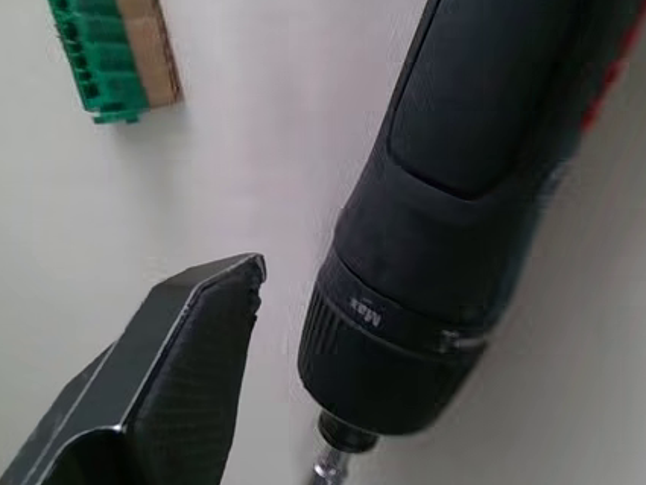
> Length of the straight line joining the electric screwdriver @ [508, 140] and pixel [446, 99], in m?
about 0.013 metres
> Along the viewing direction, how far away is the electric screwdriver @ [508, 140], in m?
about 0.098 metres
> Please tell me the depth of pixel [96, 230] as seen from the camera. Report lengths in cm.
about 17.4 centimetres
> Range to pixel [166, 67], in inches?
about 5.9 inches
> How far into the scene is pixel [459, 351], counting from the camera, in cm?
about 11.6 centimetres
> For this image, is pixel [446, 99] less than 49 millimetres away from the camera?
no
